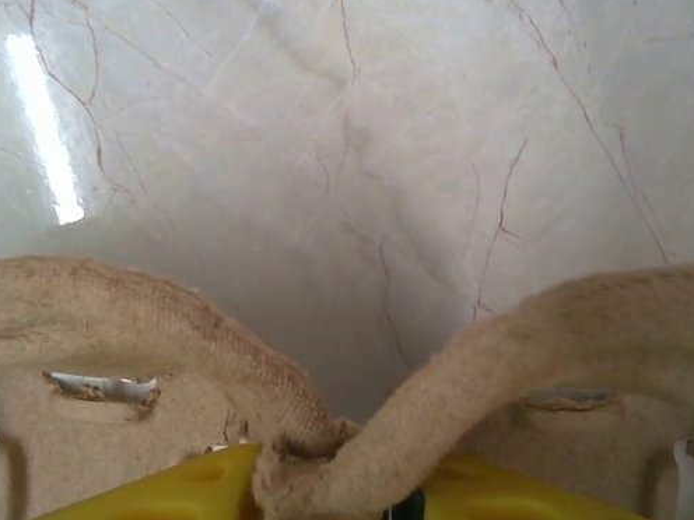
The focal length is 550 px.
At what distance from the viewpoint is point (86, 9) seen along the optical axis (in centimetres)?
9.8

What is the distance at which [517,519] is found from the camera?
7.1 cm

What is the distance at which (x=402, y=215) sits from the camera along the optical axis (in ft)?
0.34

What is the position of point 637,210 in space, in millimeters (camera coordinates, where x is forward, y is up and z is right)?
(103, 9, 53)

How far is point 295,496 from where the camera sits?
0.223ft

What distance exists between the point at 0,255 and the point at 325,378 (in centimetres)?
6.8

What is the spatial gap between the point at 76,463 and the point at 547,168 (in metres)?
0.10

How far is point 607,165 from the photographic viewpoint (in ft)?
0.33

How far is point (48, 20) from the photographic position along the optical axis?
3.87 inches

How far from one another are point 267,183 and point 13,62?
2.07 inches

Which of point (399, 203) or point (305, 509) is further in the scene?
point (399, 203)

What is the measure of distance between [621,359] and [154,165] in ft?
0.27

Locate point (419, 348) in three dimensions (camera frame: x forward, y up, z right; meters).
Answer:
(0.106, -0.017, 0.014)

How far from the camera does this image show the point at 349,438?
7.3 centimetres

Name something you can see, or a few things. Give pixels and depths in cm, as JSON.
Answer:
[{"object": "carrier", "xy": [91, 313], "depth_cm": 6.5}]

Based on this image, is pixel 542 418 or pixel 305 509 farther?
pixel 542 418

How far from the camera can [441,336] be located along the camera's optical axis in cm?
10.5
